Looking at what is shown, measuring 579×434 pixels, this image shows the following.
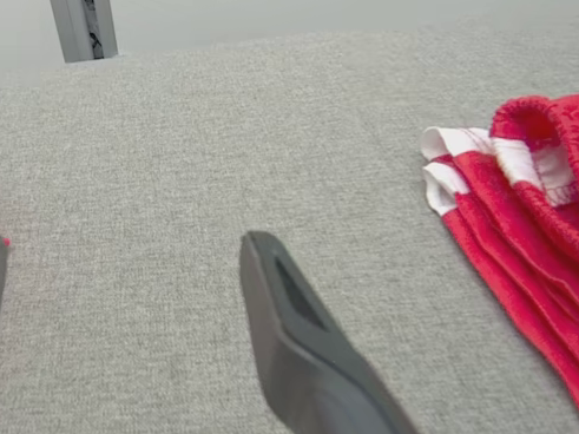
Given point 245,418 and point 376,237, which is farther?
point 376,237

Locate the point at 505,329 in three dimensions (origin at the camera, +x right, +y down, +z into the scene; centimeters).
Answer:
(6.2, 3.4, 20.2)

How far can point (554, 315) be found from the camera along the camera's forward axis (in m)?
0.20

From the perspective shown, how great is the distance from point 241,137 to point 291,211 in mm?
60

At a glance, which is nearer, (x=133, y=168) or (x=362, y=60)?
(x=133, y=168)

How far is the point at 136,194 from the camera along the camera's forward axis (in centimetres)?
24.0

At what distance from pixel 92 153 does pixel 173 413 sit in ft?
0.47

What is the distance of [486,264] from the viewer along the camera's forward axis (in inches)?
8.53

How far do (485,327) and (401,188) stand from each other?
2.74 inches

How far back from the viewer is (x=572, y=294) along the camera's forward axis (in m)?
0.20

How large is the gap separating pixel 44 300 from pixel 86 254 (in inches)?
1.01

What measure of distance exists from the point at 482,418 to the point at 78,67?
0.30m

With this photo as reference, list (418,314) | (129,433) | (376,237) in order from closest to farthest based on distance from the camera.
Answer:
(129,433) → (418,314) → (376,237)

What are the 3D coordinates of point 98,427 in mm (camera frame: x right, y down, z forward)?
(-53, 60, 159)

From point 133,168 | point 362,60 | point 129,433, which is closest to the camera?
point 129,433

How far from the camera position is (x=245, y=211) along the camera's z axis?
0.773ft

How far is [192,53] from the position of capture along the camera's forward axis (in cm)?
38.2

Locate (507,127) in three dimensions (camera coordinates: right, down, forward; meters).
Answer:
(0.074, -0.032, 0.236)

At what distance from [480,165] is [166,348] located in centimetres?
13.3

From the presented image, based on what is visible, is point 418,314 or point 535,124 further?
point 535,124

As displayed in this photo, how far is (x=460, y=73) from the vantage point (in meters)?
0.34

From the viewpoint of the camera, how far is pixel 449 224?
232 mm

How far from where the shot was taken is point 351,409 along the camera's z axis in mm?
76
